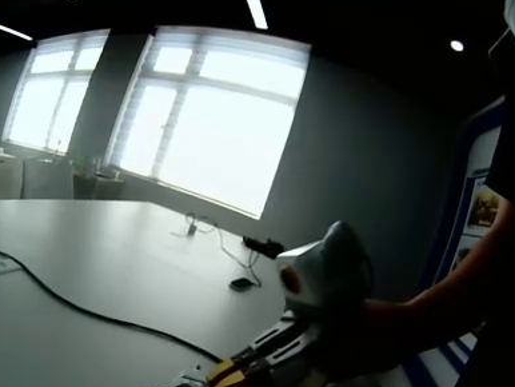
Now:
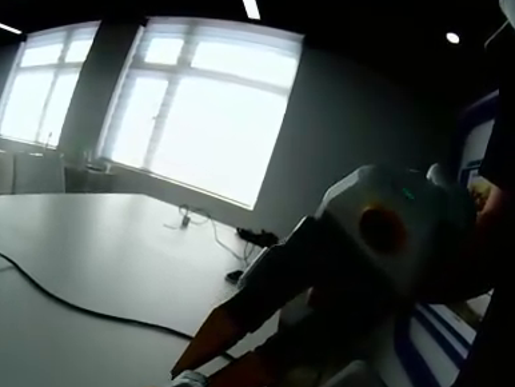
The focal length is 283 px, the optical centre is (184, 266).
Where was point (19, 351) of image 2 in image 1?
[24, 349]
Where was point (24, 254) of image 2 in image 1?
[32, 256]
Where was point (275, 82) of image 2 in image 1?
[282, 91]
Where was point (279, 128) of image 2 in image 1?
[286, 138]
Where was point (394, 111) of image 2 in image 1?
[400, 121]
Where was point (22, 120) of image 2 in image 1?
[31, 126]
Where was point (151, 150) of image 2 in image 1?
[159, 158]
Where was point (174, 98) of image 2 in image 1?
[182, 107]
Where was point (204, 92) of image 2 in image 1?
[212, 102]
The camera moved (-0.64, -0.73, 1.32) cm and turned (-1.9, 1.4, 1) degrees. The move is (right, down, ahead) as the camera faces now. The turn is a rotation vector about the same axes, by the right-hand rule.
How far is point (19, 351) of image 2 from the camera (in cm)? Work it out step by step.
Match in image 1: (24, 349)
Lens distortion: too large to triangulate
Depth by eye ≈ 34.5 cm
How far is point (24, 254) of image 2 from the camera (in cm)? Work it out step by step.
Match in image 1: (32, 256)
Lens distortion: too large to triangulate
Depth by eye ≈ 62.8 cm
